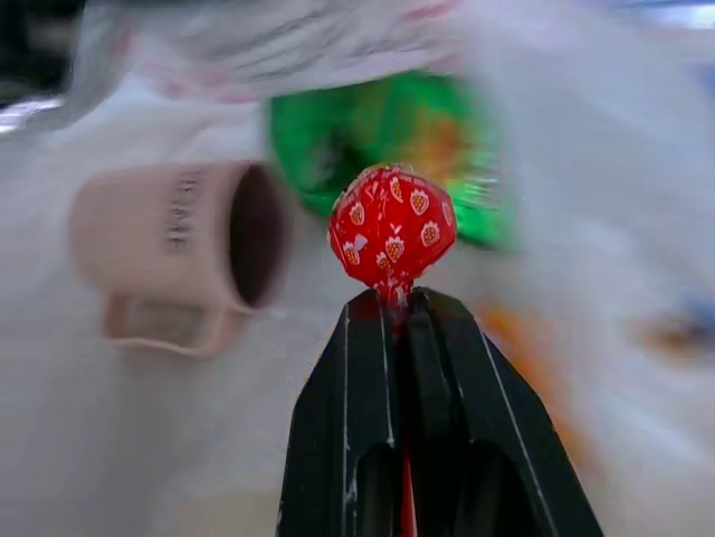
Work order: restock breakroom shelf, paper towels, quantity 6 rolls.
Query: From the camera's viewpoint, is the pink mug near [184, 239] closer in than the red strawberry-print lollipop near [391, 227]? Answer yes or no.
Result: No.
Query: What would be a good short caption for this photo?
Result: Gripper holding up a wrapped candy
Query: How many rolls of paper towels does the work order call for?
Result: The work order calls for 6 rolls of paper towels.
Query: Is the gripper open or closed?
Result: Closed on a stick
Query: Looking at this photo, what's the depth of the spot at [370, 273] in millimetres? A rough figure will do. Number only.
Result: 94
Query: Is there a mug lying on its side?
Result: Yes, there is.
